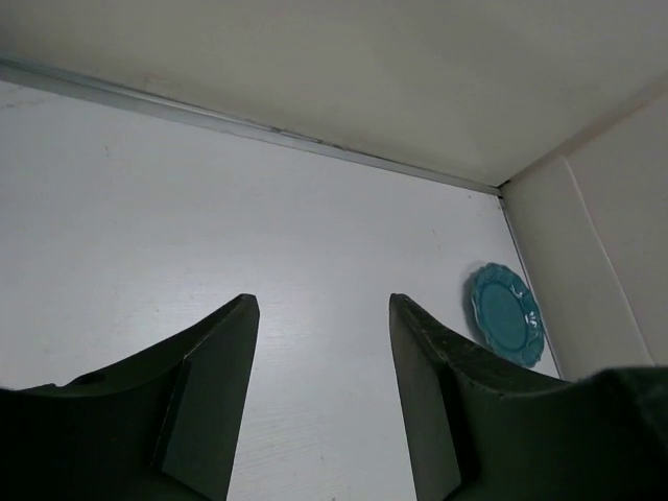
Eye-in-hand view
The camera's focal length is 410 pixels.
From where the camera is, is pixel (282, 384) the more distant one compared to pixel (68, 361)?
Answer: Yes.
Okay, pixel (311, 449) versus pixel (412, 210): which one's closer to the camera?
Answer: pixel (311, 449)
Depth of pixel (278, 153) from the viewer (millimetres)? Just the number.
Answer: 615
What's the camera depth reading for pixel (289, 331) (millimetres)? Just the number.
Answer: 512
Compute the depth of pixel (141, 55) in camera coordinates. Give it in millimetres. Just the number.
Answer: 491
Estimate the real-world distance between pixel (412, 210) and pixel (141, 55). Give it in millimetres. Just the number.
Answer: 481
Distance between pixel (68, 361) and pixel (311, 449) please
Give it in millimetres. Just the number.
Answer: 271
